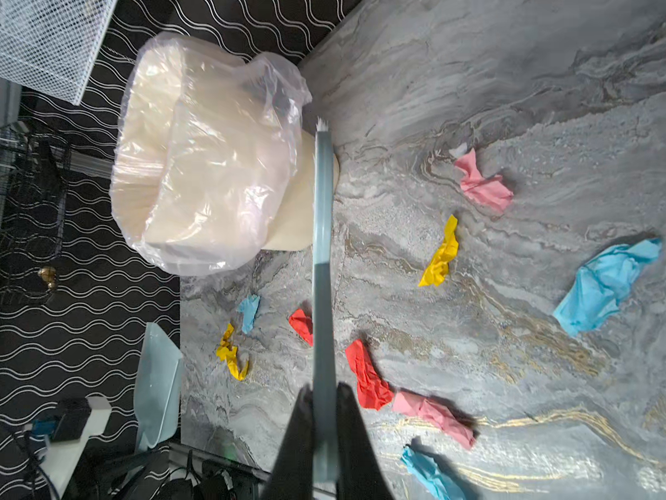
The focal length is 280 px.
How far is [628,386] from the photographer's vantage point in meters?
0.250

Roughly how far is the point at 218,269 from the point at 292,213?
4.90 inches

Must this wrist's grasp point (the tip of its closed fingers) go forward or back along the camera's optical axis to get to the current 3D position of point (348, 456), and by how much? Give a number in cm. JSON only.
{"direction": "back", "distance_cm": 2.9}

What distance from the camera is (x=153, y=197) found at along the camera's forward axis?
39.5cm

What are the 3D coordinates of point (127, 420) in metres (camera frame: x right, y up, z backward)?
(-0.531, -0.410, -0.712)

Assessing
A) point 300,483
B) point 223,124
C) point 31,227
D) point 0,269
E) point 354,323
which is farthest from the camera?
point 31,227

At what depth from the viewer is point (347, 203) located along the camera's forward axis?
456 millimetres

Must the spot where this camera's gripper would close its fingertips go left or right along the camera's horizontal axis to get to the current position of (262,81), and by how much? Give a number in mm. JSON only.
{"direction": "left", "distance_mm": 70}

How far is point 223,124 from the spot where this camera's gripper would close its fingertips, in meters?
0.255

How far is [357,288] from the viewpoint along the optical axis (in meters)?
0.430

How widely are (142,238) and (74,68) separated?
0.335 metres

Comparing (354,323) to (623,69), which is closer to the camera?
(623,69)

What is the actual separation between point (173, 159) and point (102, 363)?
2.349ft

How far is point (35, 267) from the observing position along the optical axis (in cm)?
64.2

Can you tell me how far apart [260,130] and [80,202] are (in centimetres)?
77.3

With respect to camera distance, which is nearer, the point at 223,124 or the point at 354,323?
the point at 223,124

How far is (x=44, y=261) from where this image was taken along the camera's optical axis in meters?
0.658

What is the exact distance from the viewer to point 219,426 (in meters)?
0.630

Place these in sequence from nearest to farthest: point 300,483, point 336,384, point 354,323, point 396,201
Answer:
point 300,483 → point 336,384 → point 396,201 → point 354,323

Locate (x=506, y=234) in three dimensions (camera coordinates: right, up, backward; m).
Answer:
(0.190, 0.017, -0.313)

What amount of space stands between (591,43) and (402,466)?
48.6cm

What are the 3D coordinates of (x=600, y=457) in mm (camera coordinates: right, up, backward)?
(232, -169, -256)

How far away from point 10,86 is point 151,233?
59.2cm

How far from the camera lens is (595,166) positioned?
0.897ft

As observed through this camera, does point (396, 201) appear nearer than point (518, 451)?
No

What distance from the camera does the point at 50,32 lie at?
0.366 meters

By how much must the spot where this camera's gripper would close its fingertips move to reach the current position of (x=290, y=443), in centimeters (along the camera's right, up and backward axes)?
(-0.6, 0.4, 2.6)
